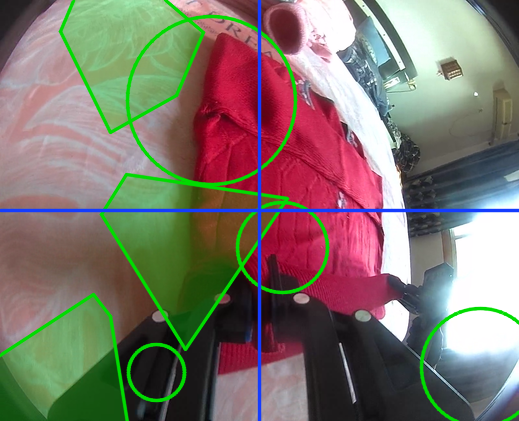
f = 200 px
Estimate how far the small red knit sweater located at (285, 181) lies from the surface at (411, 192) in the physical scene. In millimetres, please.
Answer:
2959
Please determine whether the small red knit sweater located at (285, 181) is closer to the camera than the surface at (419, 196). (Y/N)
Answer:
Y
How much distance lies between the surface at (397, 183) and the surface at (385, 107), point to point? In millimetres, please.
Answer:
838
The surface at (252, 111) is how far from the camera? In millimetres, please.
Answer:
186
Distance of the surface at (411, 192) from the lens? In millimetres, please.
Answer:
2246
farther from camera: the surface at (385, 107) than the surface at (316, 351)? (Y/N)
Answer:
Y
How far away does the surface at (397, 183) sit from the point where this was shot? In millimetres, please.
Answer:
832
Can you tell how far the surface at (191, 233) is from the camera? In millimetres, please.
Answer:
125
